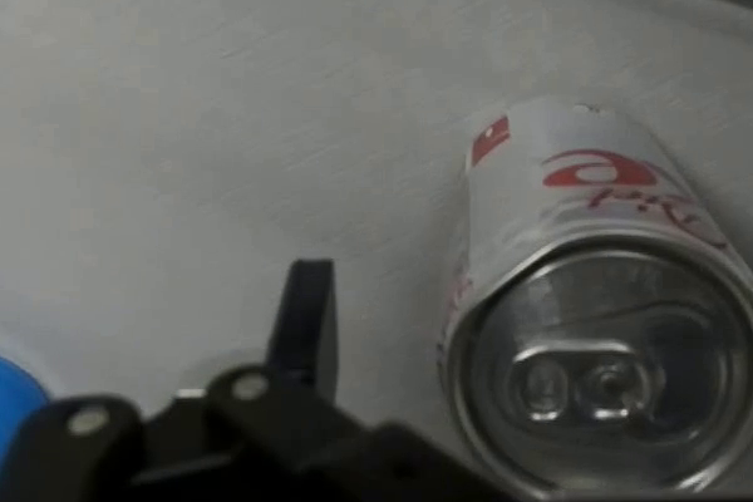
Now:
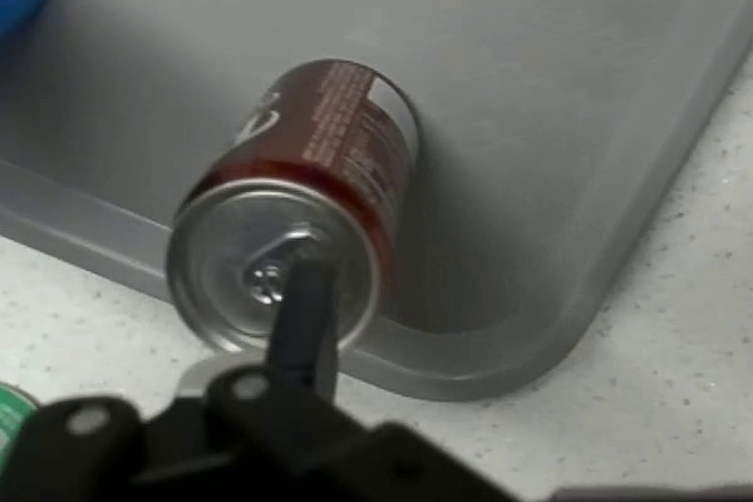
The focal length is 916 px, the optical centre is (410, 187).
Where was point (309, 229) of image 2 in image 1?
out of view
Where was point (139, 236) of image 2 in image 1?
out of view
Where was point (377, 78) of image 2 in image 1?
out of view
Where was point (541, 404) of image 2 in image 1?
out of view
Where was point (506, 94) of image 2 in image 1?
out of view
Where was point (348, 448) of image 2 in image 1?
on the gripper
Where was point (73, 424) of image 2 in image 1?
on the gripper
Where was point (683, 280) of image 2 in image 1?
out of view
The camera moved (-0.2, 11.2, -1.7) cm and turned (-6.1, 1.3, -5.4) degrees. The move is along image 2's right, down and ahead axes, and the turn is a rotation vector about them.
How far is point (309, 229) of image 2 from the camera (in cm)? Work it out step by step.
Same point in image 1: out of view, so can't triangulate
Estimated depth: about 22.1 cm
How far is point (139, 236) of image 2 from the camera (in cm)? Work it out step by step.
Same point in image 1: out of view, so can't triangulate
Estimated depth: about 33.8 cm
